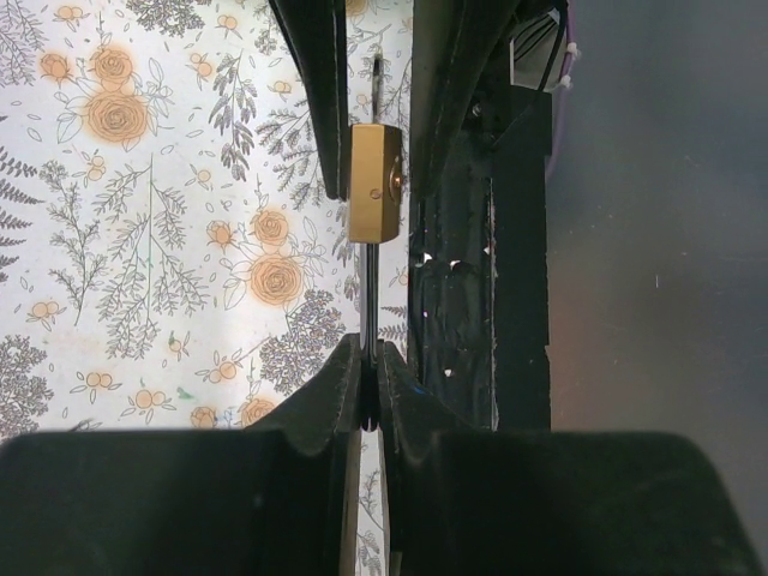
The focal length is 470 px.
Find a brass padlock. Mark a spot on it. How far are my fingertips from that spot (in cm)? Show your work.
Where the fingertips would meet: pixel (370, 349), depth ≈ 14.9 cm
Brass padlock: pixel (377, 143), depth ≈ 10.3 cm
Ahead = object depth - fingertip depth = 10.3 - 14.9 = -4.6 cm
Right of the fingertips ≈ 0.2 cm
Down from the fingertips ≈ -5.1 cm
Total distance = sqrt(ahead^2 + right^2 + down^2) = sqrt((-4.6)^2 + 0.2^2 + (-5.1)^2) = 6.9 cm
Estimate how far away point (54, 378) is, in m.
0.323
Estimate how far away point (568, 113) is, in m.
0.457
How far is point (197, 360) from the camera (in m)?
0.347
